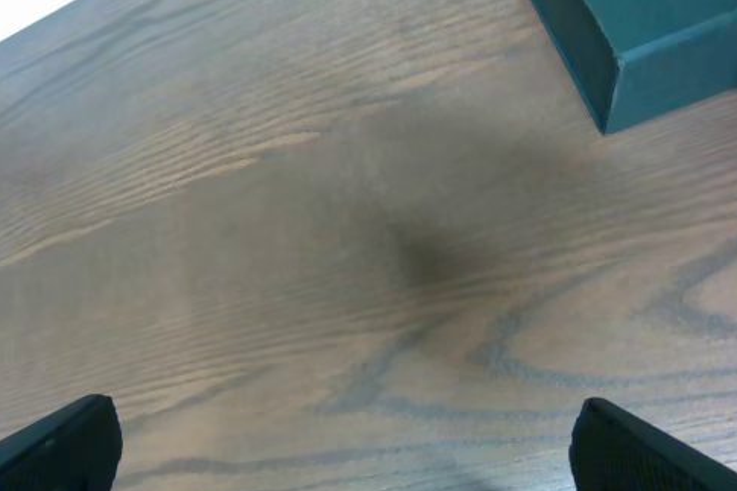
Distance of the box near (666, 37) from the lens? about 267 mm
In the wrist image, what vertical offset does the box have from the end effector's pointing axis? up: 58 mm
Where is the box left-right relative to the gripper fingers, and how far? right: 177 mm
